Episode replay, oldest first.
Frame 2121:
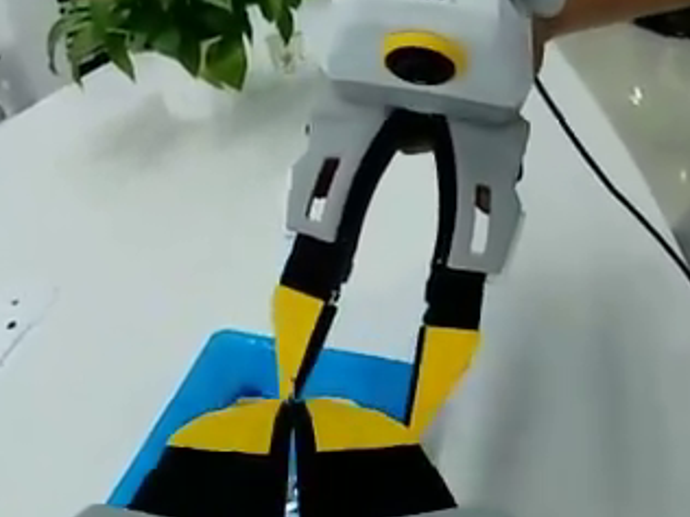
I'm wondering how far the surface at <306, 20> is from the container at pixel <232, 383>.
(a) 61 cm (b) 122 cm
b
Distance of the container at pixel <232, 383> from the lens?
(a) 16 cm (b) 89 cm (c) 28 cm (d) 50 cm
c
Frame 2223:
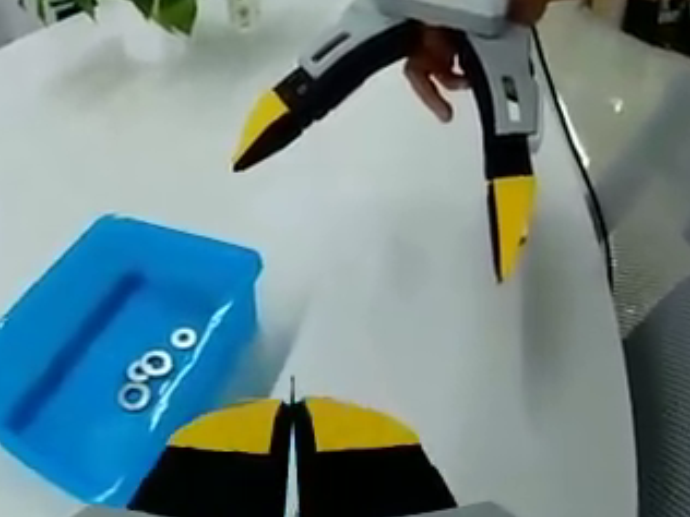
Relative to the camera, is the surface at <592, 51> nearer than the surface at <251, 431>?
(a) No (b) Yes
a
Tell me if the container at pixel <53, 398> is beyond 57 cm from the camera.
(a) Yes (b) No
b
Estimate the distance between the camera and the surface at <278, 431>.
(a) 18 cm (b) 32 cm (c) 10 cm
c
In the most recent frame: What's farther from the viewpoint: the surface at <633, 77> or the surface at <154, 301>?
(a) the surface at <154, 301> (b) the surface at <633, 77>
b
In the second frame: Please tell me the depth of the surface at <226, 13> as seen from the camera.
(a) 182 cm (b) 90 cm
b
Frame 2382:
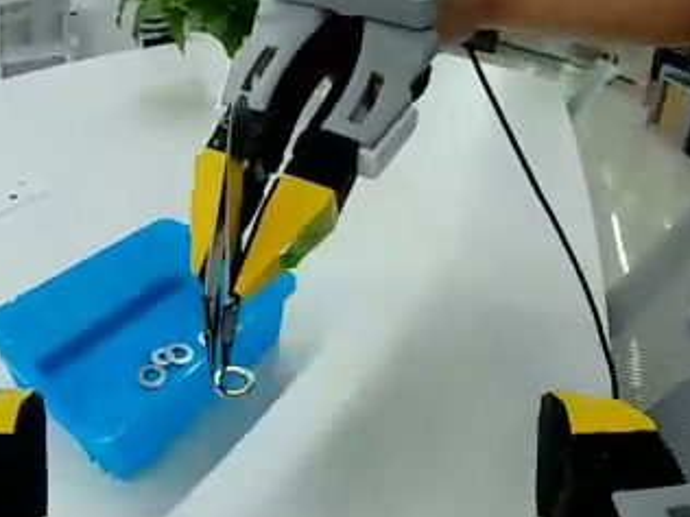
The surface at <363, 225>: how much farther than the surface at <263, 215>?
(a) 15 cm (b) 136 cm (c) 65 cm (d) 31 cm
d
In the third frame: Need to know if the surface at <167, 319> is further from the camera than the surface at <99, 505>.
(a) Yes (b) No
a
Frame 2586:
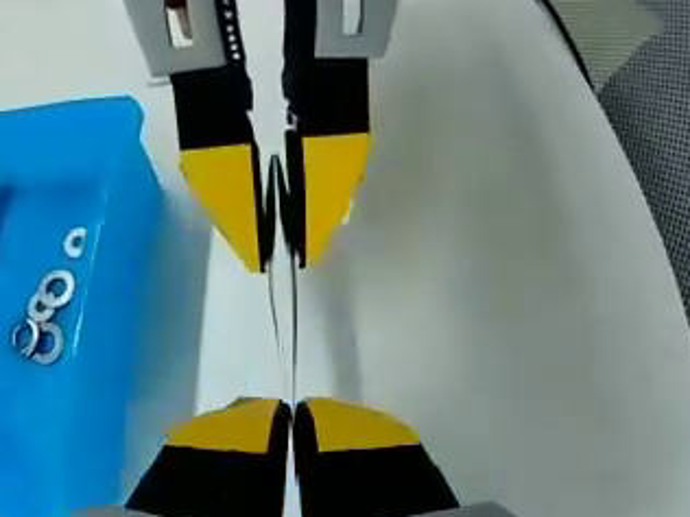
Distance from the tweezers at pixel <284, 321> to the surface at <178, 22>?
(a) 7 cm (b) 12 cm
b
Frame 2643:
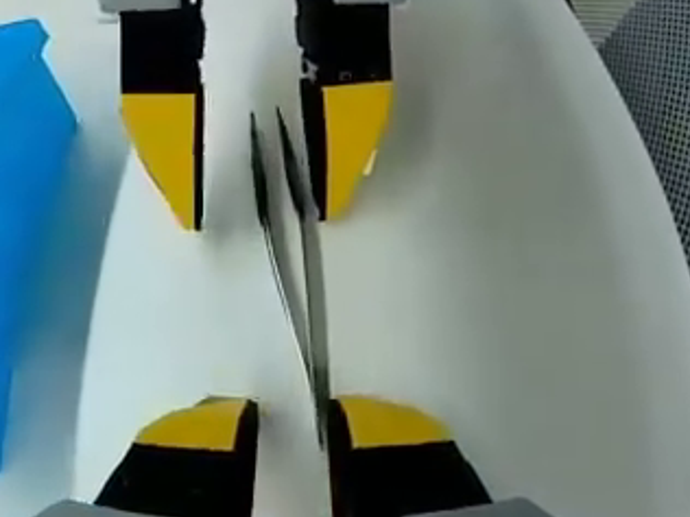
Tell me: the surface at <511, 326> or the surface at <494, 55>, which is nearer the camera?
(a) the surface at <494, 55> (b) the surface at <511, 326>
b
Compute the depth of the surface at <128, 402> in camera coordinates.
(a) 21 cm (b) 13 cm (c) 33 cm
b
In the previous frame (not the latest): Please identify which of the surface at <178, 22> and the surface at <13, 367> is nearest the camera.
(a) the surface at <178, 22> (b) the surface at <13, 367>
a
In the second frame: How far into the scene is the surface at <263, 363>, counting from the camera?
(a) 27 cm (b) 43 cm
a
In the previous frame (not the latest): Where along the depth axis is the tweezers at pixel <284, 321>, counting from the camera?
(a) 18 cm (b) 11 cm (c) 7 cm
a
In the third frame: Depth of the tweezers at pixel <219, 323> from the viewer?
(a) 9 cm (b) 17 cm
b
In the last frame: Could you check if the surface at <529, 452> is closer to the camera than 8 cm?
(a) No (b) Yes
a
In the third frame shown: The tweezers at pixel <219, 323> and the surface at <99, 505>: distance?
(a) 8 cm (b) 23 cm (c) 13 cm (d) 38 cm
c
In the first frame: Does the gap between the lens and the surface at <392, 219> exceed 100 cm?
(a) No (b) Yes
a
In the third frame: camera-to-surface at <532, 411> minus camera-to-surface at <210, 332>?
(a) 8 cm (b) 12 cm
b
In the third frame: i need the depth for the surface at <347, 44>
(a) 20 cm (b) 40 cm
a
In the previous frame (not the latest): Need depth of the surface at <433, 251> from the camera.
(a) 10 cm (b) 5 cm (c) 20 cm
c
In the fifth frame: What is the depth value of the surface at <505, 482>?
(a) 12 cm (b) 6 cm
a
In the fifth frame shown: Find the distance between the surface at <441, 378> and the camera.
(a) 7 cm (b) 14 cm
b
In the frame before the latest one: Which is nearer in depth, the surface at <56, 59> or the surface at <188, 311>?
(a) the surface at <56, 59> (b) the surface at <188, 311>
b
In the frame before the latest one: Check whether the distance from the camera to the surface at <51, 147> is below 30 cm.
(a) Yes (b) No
a
